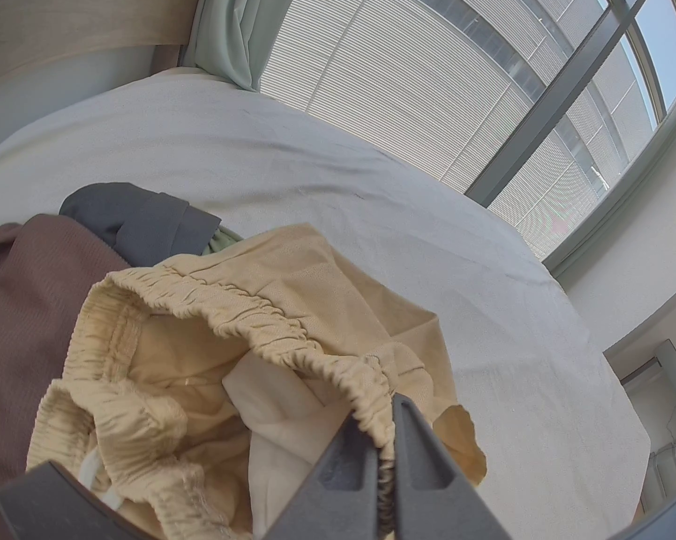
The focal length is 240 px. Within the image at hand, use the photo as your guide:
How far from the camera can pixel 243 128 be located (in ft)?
1.58

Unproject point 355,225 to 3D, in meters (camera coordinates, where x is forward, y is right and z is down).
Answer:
(0.402, 0.028, -0.075)

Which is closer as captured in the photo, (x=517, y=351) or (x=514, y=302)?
(x=517, y=351)

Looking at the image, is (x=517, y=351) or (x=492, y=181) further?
(x=492, y=181)

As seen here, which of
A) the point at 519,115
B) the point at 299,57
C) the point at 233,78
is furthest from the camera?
the point at 519,115

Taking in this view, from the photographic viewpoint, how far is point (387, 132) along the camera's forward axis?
1050mm

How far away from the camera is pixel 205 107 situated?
48.4 cm

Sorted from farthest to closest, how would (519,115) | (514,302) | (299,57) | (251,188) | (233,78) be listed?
(519,115)
(299,57)
(233,78)
(514,302)
(251,188)

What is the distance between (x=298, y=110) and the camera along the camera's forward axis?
31.93 inches

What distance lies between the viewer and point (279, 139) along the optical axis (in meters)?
0.52

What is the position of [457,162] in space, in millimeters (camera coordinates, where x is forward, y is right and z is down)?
(1173, 647, -605)

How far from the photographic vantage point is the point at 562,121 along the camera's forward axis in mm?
852

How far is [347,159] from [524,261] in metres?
0.82

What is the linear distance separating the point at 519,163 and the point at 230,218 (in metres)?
1.42

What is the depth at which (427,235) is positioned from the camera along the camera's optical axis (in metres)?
0.52

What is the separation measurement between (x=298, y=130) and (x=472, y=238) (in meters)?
0.60

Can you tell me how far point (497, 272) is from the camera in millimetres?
568

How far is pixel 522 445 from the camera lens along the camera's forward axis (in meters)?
0.22

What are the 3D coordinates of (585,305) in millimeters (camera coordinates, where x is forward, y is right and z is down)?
(1249, 1863, 279)

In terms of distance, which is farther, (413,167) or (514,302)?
(413,167)

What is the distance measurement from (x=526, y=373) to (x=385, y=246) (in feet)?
1.10

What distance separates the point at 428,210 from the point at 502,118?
94.9cm

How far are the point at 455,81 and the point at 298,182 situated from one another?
1044 millimetres
